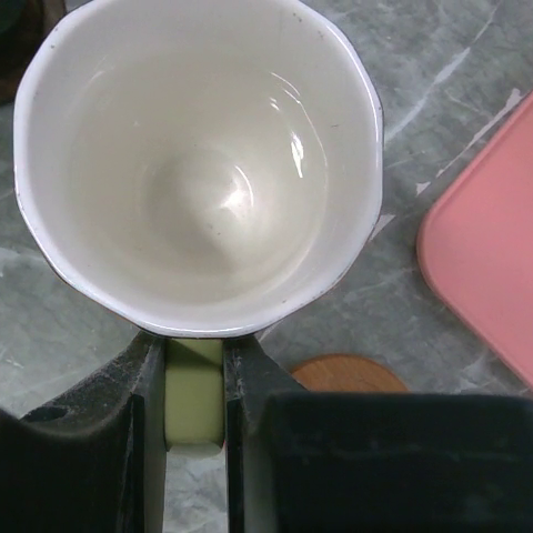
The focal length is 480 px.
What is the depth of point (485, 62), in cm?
27.8
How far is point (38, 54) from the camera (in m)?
0.10
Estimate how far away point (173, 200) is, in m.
0.13
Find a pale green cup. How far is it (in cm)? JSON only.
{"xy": [199, 167], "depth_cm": 13.4}
